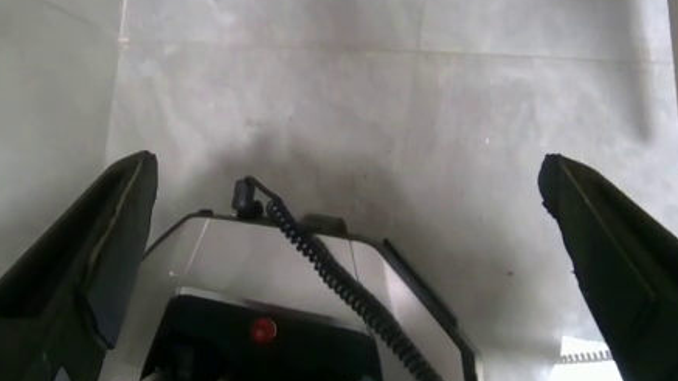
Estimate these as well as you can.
Which has the larger distance to the camera, the point at <245, 203> or the point at <309, 48>? Return JSON. -> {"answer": "point at <309, 48>"}
Tell me the distance from the viewpoint to the point at <245, 127>. Measure in millimetres. Return JSON. -> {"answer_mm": 852}
In terms of depth, which comes first from the camera: the point at <484, 254> or the point at <264, 251>? Return JSON. -> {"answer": "point at <264, 251>"}
distance from camera to the point at <11, 166> in millimetres? Return JSON. -> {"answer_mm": 757}
